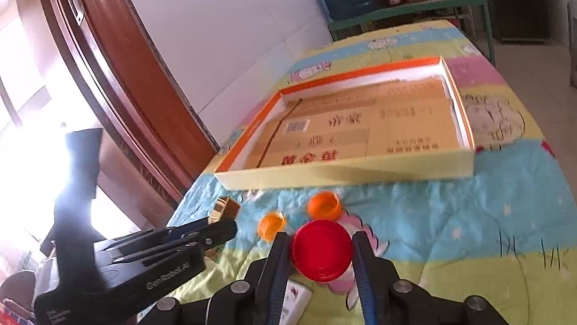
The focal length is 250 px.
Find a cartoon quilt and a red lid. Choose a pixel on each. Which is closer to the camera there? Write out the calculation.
Cartoon quilt: pixel (504, 236), depth ≈ 14.6 cm
Red lid: pixel (321, 247), depth ≈ 11.6 cm
Compare the depths: 11.6 < 14.6
Closer: red lid
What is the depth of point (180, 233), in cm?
17.9
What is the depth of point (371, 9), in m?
1.004
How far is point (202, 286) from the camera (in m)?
0.218
